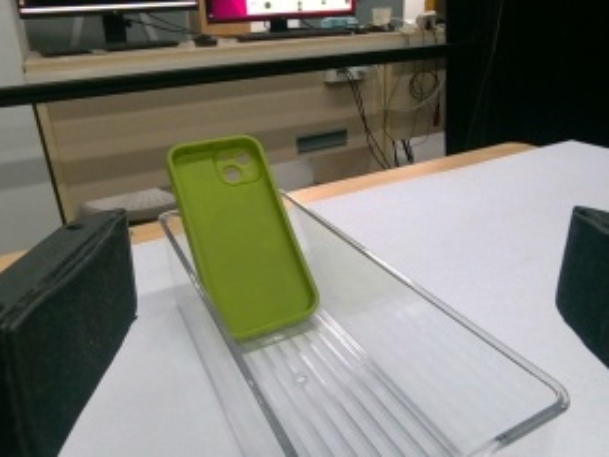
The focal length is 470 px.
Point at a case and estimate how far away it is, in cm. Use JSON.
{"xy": [243, 237], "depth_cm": 34.1}
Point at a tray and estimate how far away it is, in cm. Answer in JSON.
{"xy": [397, 370], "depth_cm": 26.7}
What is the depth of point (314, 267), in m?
0.339
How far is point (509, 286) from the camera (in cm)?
35.7
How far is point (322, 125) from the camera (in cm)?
168.2
